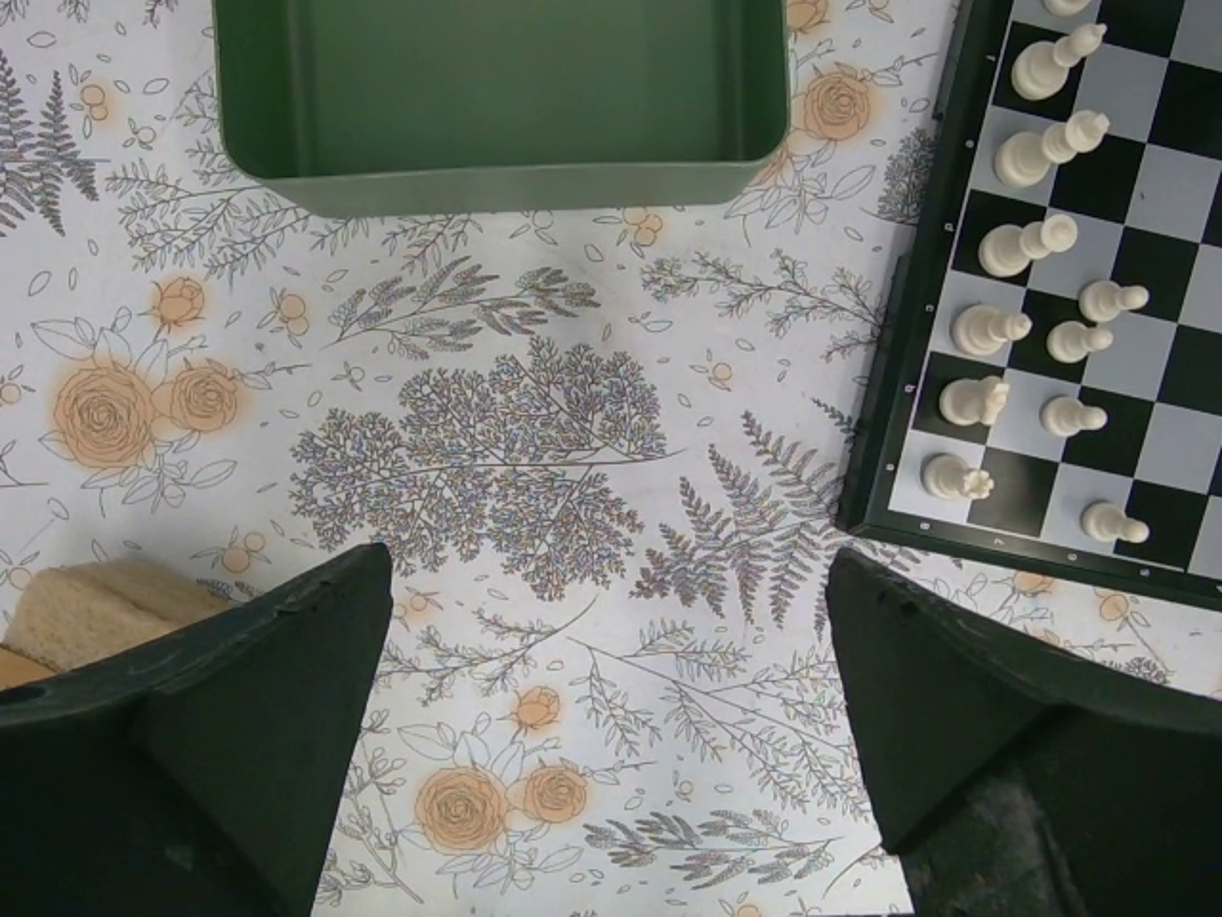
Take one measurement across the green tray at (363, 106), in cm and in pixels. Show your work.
True size ≈ 18.5 cm
Edges: (222, 107), (787, 107)
Size in pixels = 787 - 222 = 565 px
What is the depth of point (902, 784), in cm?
10.9
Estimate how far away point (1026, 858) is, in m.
0.077
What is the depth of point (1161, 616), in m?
0.321
